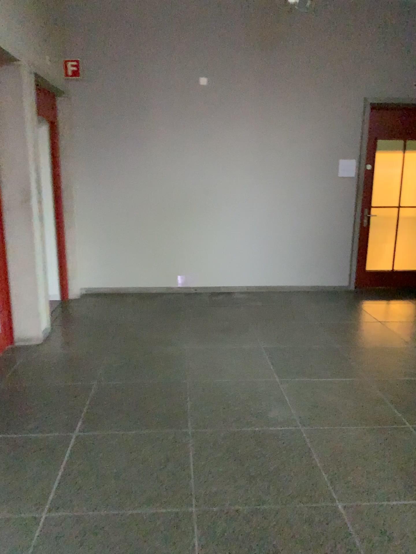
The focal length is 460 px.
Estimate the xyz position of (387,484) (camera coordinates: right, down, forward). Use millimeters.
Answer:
(910, 1078, 2309)

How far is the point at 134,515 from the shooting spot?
209 cm

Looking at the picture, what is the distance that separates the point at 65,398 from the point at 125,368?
609 mm

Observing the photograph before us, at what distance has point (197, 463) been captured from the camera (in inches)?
96.9

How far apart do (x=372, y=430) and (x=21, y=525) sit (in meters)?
1.99

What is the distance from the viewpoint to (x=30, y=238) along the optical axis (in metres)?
4.04

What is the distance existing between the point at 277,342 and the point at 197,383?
3.67ft

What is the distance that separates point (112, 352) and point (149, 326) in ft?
2.34

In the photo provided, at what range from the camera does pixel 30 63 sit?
4.11 metres

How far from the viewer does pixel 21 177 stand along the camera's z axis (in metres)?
3.89

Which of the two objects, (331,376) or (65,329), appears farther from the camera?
(65,329)

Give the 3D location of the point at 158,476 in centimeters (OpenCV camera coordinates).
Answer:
(-25, 105, 236)

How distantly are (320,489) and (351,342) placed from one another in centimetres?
217

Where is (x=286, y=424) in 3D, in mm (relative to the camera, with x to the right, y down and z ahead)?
(491, 956, 2857)

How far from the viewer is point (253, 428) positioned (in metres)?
2.81

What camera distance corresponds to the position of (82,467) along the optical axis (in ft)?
7.93

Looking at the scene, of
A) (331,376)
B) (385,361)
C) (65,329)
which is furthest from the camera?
(65,329)

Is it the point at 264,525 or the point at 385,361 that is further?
the point at 385,361

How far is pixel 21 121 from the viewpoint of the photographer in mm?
3822

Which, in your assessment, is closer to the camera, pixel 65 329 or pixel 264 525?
pixel 264 525

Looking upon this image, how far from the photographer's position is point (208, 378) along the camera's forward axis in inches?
137

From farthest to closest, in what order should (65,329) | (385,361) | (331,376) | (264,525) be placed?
(65,329), (385,361), (331,376), (264,525)

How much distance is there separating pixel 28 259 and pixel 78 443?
76.9 inches
